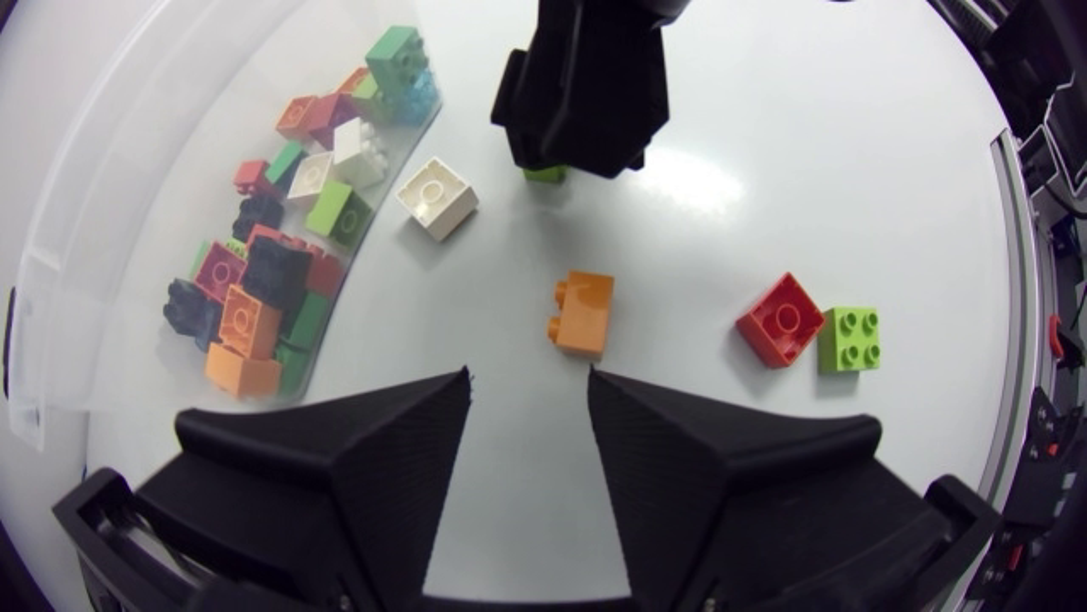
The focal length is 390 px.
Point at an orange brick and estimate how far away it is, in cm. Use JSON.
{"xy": [581, 315], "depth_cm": 15.7}
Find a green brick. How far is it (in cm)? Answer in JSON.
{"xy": [850, 342], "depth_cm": 13.6}
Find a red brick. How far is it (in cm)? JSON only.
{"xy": [782, 320], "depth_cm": 15.1}
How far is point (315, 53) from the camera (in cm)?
12.4
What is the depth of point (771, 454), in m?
0.04
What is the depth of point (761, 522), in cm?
3.4
